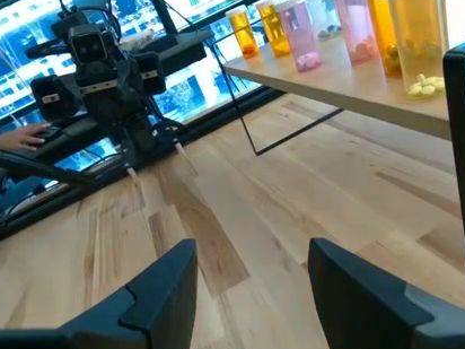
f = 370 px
Measured sideways from the fingers, the position of the white cap at pixel x=286, y=5 is forty-two millimetres right.
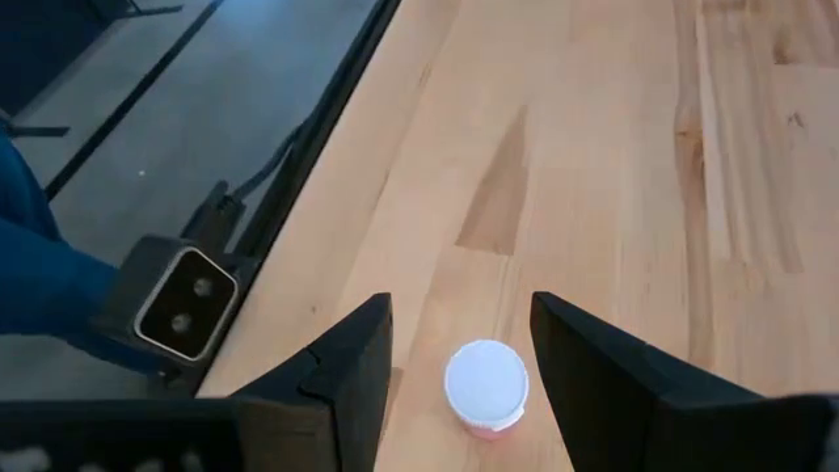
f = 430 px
Measured sideways from the fingers, the position of the white cap is seven millimetres right.
